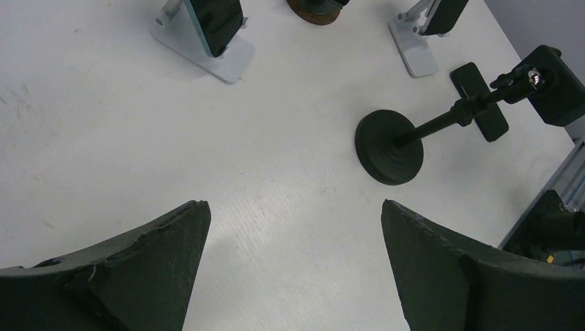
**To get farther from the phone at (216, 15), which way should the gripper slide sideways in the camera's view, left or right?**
right

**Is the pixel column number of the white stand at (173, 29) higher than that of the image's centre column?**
no

